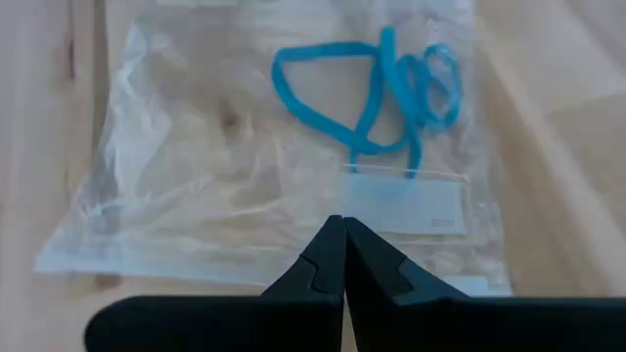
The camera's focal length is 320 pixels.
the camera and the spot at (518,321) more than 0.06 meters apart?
no
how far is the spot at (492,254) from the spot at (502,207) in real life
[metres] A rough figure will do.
0.02 meters
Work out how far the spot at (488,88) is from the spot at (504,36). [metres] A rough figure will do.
0.03 meters
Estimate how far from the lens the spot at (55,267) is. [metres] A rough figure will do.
0.12 meters
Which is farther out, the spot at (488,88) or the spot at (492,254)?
the spot at (488,88)
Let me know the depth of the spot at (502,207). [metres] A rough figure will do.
0.12 meters
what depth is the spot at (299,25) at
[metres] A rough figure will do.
0.16 meters
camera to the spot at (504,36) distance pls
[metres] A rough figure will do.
0.15 meters
